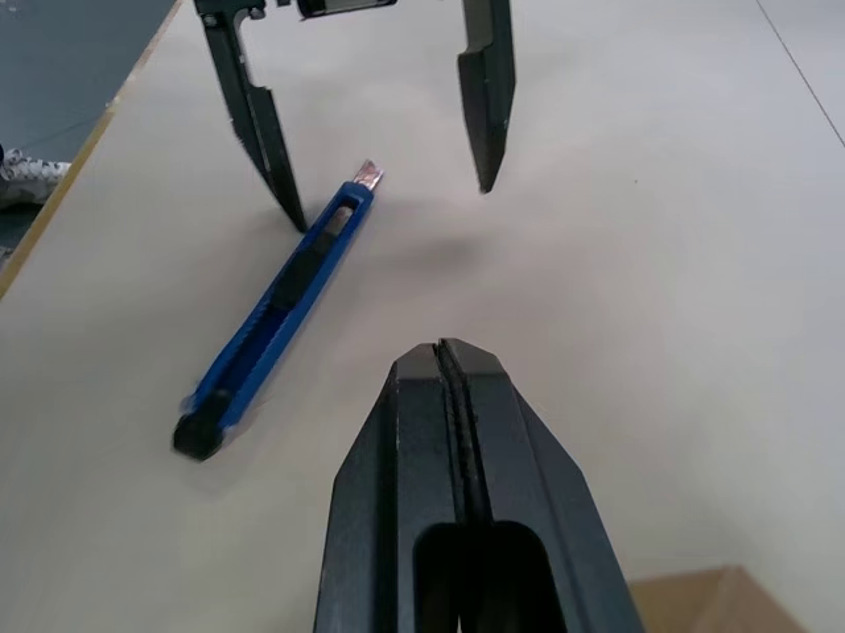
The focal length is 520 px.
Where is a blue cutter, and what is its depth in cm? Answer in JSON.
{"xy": [221, 398], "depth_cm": 15.5}
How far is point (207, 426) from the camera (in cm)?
15.0
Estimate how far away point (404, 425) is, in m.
0.07
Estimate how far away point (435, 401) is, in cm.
7.1
